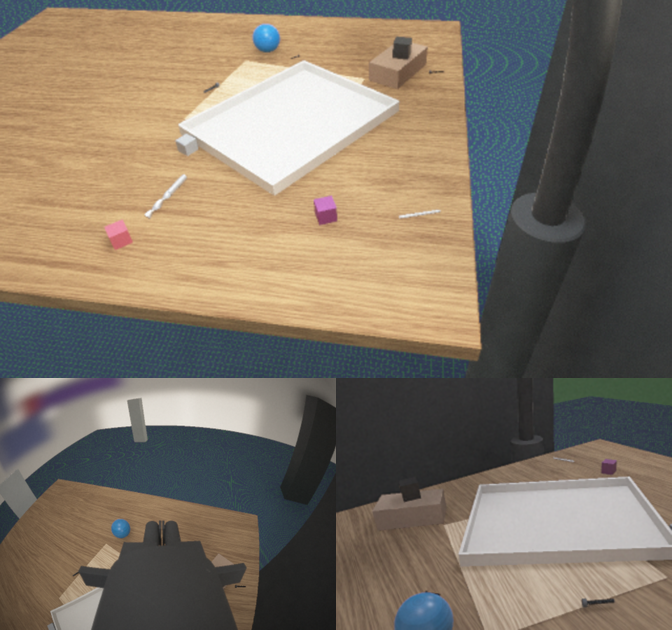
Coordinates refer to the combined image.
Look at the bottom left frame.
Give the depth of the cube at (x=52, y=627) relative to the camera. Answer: 19.5 centimeters
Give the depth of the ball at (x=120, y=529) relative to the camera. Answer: 38.6 centimeters
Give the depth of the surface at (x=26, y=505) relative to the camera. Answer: 103.9 centimeters
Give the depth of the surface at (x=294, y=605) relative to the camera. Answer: 29.0 centimeters
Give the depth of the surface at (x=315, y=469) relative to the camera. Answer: 114.4 centimeters
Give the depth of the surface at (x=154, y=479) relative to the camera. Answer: 204.7 centimeters
